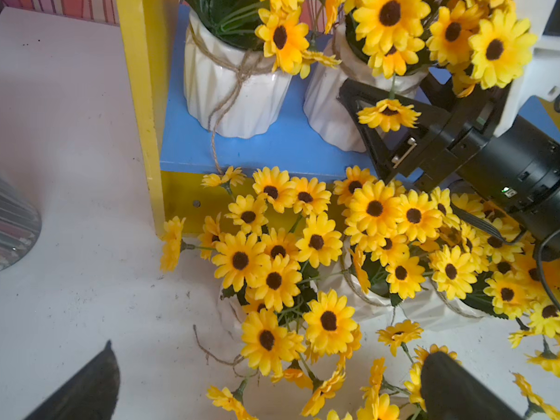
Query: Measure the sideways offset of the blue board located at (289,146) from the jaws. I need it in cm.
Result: 1.9 cm to the right
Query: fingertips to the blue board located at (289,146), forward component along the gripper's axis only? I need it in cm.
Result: 20.9 cm
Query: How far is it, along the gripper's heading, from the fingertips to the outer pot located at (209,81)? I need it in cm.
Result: 17.6 cm
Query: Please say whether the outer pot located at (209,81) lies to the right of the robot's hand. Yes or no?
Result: no
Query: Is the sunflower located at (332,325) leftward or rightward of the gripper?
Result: right
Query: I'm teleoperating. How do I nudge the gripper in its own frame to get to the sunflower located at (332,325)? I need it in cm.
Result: 4.3 cm to the right, then 8.1 cm down, then 8.7 cm forward
